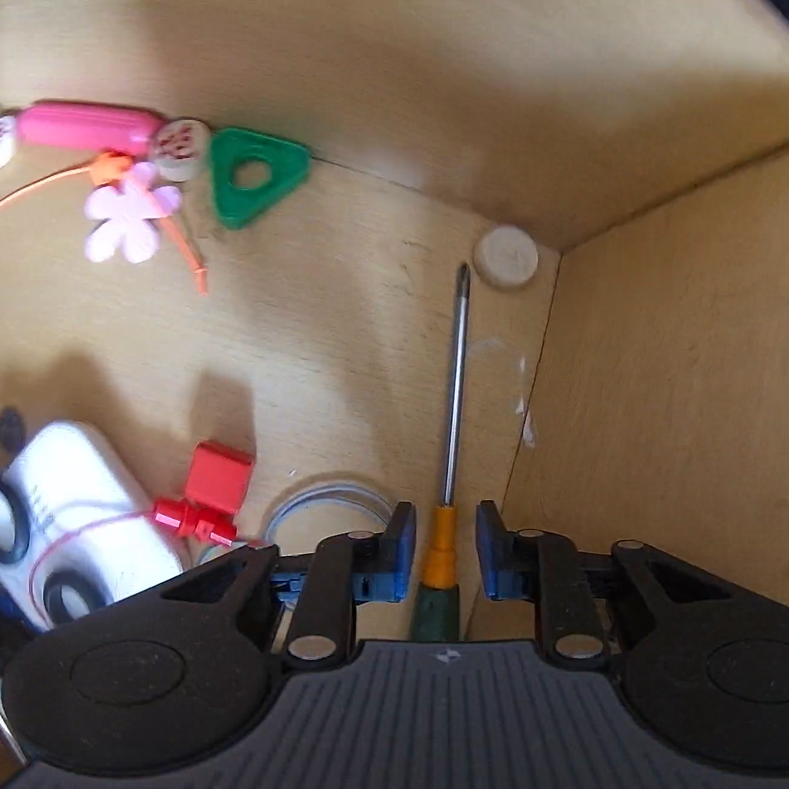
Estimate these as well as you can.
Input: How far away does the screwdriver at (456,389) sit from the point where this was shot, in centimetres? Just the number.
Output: 17.6
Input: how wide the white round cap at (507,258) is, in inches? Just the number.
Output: 1.1
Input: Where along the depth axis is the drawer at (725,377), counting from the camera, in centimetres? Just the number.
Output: 10.0
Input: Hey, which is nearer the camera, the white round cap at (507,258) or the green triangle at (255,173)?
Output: green triangle
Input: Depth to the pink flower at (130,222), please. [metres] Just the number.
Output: 0.137
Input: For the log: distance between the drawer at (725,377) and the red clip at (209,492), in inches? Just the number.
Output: 6.3
